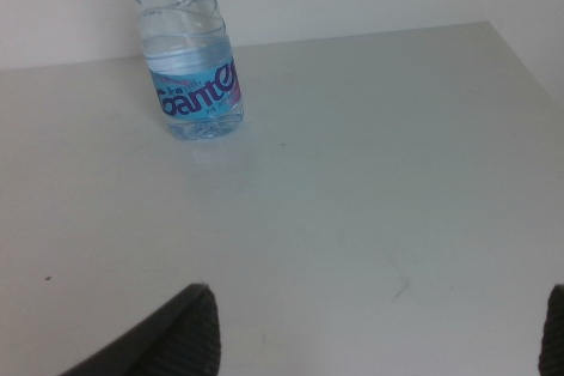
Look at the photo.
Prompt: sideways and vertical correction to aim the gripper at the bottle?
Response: Roughly 135 millimetres left and 37 millimetres up.

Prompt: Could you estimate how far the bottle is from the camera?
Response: It's about 407 millimetres away.

